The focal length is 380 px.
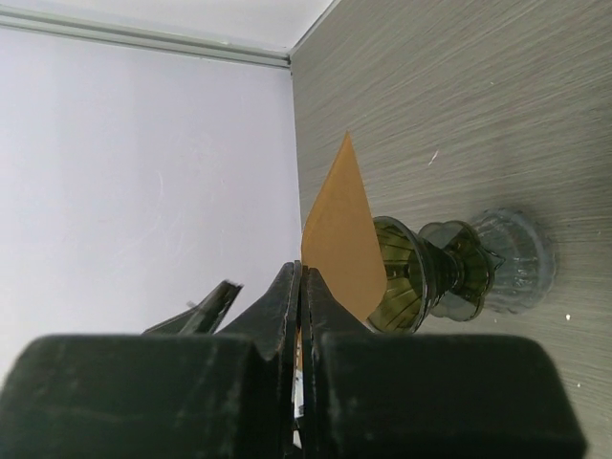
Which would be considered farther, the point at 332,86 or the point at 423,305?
the point at 332,86

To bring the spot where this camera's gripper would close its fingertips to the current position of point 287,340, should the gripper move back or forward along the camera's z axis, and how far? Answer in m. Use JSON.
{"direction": "back", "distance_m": 0.072}

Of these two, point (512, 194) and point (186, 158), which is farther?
point (186, 158)

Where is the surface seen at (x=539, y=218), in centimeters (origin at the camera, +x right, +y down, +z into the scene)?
(22.8, -1.0, 36.5)

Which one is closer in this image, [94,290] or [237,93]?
[94,290]

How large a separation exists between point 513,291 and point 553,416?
0.360 meters

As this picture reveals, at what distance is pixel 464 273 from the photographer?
318 millimetres

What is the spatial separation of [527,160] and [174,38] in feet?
2.465

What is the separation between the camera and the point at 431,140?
49.1cm

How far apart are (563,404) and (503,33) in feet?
1.512

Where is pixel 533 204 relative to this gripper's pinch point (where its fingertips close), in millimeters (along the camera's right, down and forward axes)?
(228, -43, 221)

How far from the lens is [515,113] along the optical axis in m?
0.384

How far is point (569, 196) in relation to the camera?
1.118 feet

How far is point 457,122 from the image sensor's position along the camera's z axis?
1.479 feet

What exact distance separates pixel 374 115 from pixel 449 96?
0.157 metres

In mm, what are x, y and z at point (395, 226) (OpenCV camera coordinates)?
(72, -2, 305)

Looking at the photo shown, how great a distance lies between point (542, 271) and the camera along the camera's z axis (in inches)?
13.21

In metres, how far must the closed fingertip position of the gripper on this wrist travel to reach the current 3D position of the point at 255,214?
0.766

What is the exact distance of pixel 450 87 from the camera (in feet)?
1.500

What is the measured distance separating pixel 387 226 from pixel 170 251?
61.9cm

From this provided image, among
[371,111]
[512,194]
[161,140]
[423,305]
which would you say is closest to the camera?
[423,305]

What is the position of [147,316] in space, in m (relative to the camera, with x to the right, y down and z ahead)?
(-0.339, 0.185, 0.792)

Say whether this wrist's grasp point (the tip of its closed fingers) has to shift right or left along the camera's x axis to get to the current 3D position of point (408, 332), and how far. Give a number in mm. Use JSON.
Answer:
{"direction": "right", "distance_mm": 83}

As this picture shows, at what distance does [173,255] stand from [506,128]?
0.679 m

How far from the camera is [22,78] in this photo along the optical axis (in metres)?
0.704

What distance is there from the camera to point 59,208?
2.380ft

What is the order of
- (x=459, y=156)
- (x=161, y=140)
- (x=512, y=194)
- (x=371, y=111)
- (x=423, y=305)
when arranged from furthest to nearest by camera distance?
(x=161, y=140)
(x=371, y=111)
(x=459, y=156)
(x=512, y=194)
(x=423, y=305)
